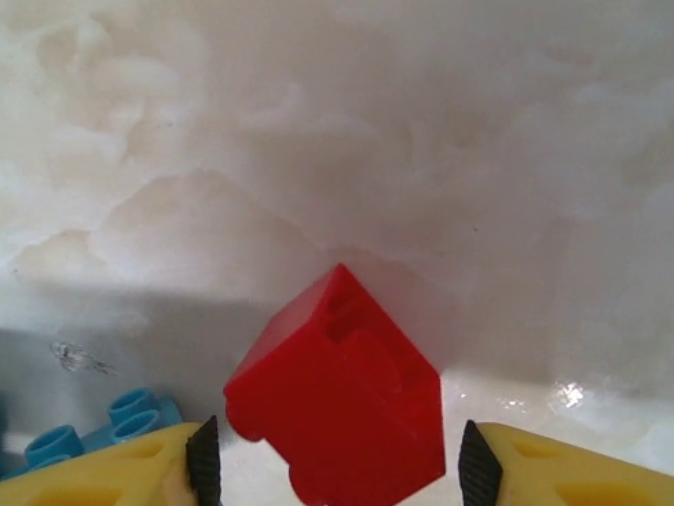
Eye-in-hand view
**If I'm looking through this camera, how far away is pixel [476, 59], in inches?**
3.7 in.

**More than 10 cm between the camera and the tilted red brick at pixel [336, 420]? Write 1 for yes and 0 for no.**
0

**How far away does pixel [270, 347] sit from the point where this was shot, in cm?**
8.8 cm.

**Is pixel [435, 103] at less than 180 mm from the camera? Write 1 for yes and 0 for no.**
1

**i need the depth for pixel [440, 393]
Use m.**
0.112 m.

